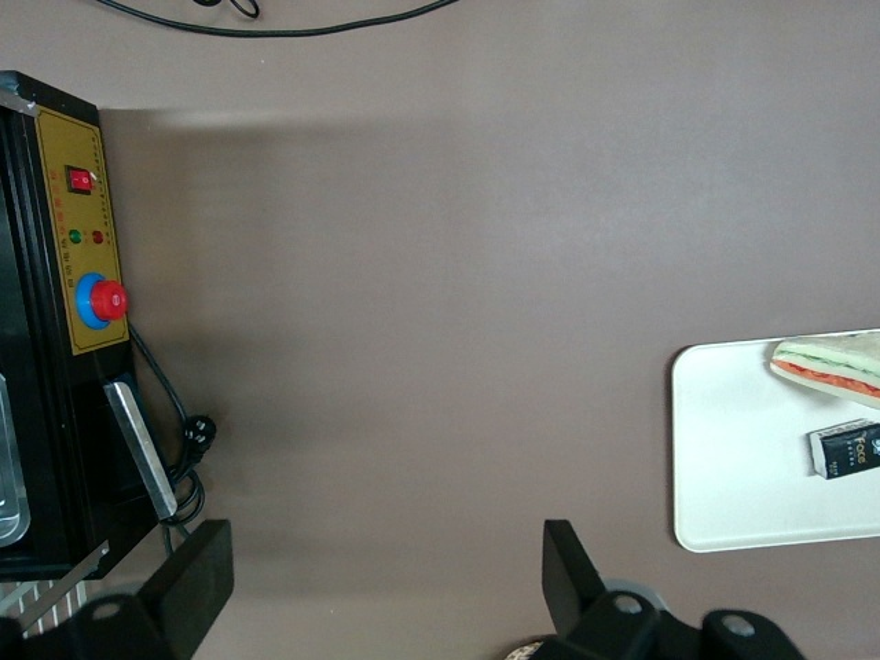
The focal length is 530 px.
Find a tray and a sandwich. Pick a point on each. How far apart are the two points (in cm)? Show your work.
Tray: at (747, 487), depth ≈ 63.6 cm
Sandwich: at (839, 365), depth ≈ 54.3 cm
Gap across the image ≈ 15.7 cm
Depth gap = 63.6 − 54.3 = 9.3 cm
Distance = √(gap across the image² + depth gap²) = √(15.7² + 9.3²) = 18.2 cm
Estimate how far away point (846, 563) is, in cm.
65.9
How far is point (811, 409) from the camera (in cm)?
62.4
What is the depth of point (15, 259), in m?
0.421
